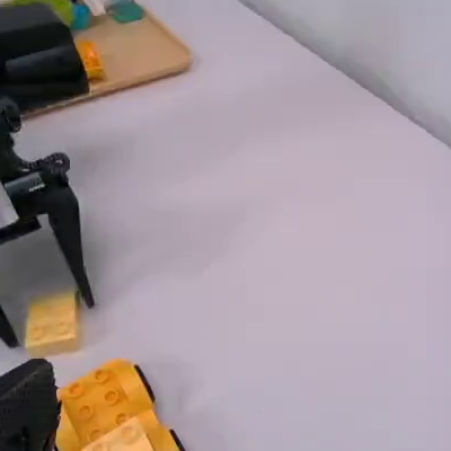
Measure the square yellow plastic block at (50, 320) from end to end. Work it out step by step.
Actual size ≈ 3.9 cm
Edge pixels: (49, 297), (53, 353)
Size in the image = √((53 − 49)² + (353 − 297)²) = 56 px
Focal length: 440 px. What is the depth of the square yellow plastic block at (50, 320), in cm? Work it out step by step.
Distance = focal length × actual size ÷ size in the image = 440 × 3.9 ÷ 56 = 30.6 cm
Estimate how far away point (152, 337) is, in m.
0.321
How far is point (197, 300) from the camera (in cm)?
34.4
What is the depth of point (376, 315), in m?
0.346
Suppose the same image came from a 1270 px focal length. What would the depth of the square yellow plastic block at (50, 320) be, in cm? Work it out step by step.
Distance = focal length × actual size ÷ size in the image = 1270 × 3.9 ÷ 56 = 88.4 cm
